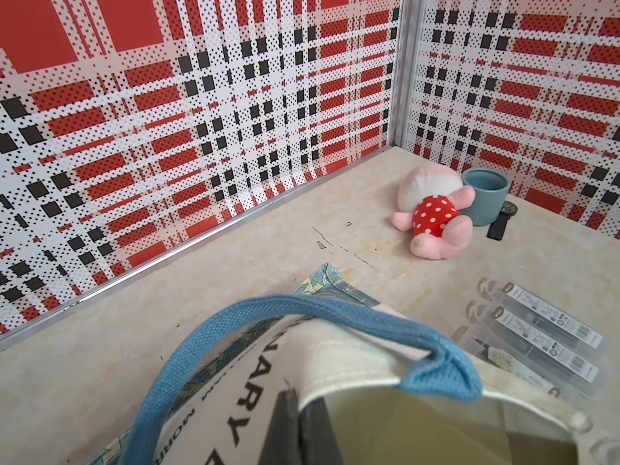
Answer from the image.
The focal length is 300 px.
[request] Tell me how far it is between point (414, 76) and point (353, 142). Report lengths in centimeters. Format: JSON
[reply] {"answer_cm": 20.0}
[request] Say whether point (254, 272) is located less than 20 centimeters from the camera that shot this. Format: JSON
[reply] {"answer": false}
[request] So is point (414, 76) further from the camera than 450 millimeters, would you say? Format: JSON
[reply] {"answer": true}
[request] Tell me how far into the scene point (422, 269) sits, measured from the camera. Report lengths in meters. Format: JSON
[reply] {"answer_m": 0.495}
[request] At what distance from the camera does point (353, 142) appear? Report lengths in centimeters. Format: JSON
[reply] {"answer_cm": 78.8}
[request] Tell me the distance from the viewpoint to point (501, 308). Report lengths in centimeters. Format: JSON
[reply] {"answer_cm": 43.5}
